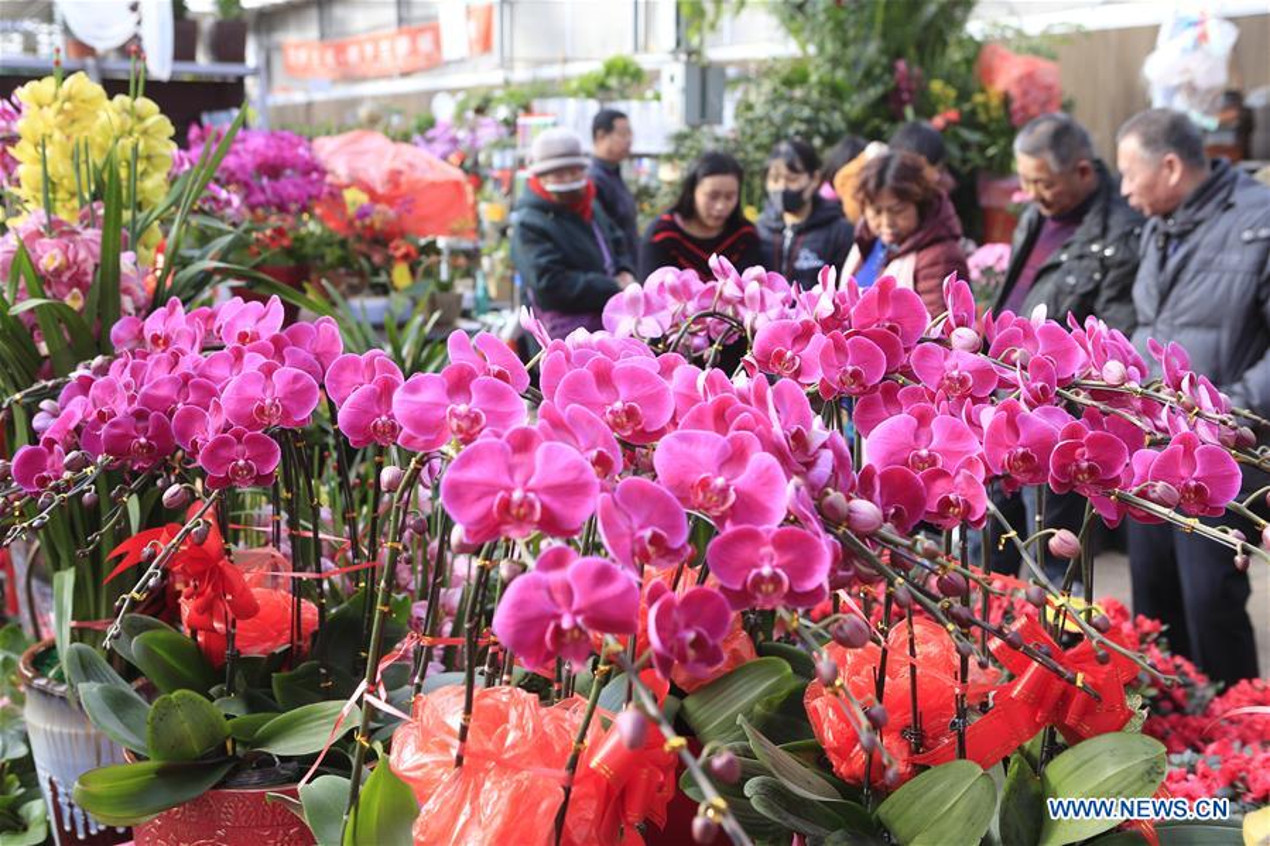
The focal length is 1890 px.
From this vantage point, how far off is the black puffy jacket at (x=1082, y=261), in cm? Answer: Depth: 464.2 cm.
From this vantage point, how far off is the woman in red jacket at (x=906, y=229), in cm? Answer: Depth: 487.7 cm.
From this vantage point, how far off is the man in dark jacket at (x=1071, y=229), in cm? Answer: Depth: 477.7 cm.
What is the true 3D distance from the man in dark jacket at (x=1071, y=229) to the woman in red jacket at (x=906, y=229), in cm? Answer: I'd say 41.6 cm.
